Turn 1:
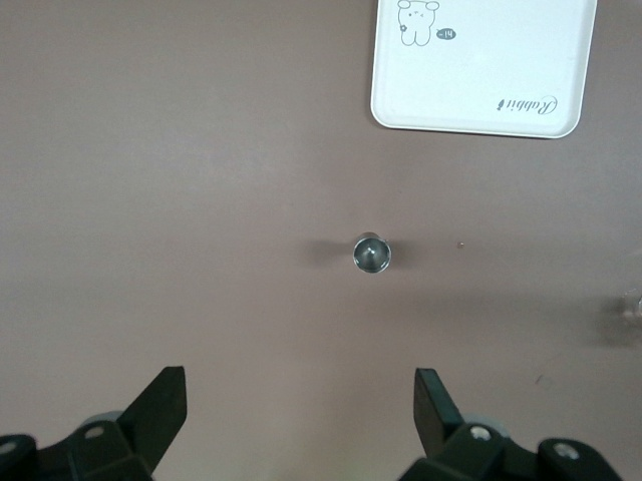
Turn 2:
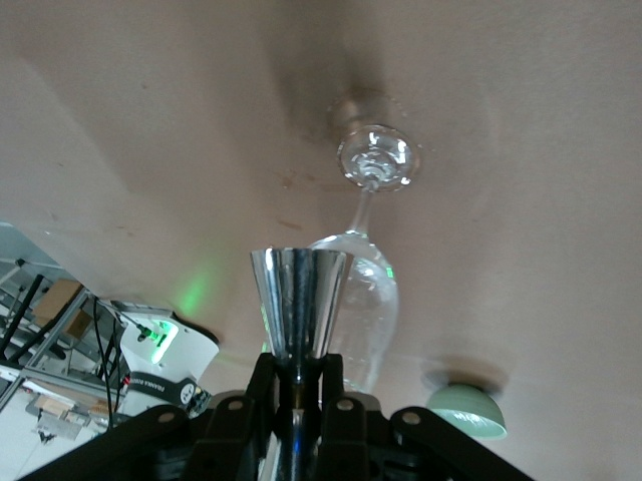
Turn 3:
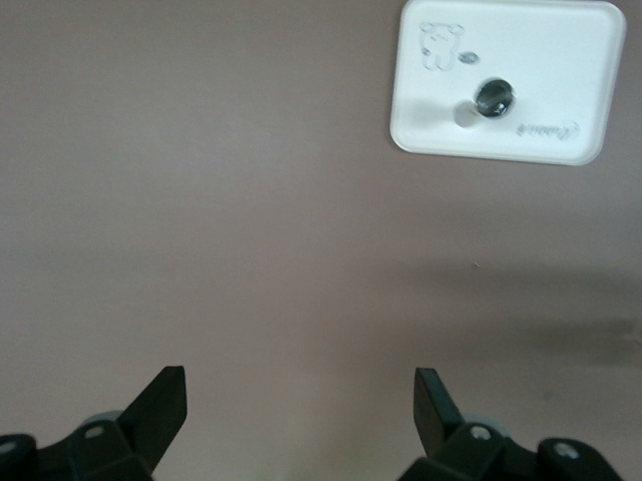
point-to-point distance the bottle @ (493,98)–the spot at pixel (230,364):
57.3 centimetres
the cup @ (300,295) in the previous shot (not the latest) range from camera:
13.9 centimetres
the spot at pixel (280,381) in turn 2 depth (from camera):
14.4 centimetres
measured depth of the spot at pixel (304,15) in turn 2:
25.0 centimetres
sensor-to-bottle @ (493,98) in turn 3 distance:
46.6 centimetres
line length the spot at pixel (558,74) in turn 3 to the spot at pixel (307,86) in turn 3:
37.1 centimetres
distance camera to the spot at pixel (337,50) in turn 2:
26.3 centimetres
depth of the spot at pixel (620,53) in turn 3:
55.5 centimetres
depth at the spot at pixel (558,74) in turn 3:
56.5 centimetres
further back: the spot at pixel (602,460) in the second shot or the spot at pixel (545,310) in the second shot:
the spot at pixel (602,460) in the second shot
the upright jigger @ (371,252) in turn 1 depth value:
58.5 centimetres
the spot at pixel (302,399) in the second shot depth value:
13.9 centimetres
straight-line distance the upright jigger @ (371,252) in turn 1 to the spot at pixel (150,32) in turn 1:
47.0 centimetres
